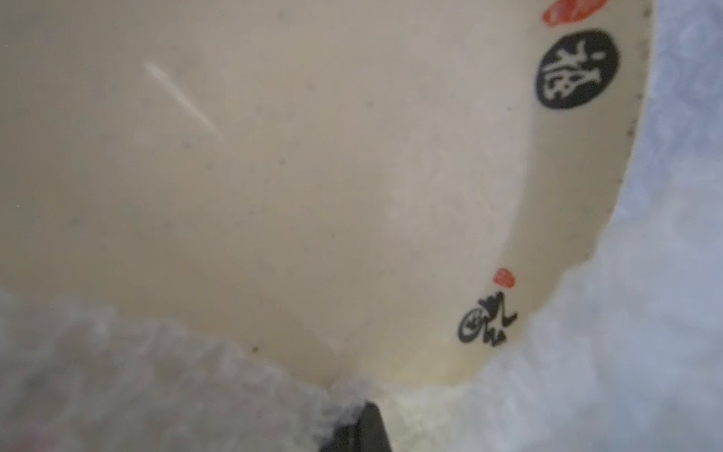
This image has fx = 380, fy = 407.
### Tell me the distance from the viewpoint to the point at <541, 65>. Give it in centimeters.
8.7 centimeters

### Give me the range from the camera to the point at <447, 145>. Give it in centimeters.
9.0 centimeters

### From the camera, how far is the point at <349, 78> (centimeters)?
7.1 centimeters

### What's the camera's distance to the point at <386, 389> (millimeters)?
116 millimeters

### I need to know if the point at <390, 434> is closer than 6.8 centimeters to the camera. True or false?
false

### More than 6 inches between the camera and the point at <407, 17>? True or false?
false

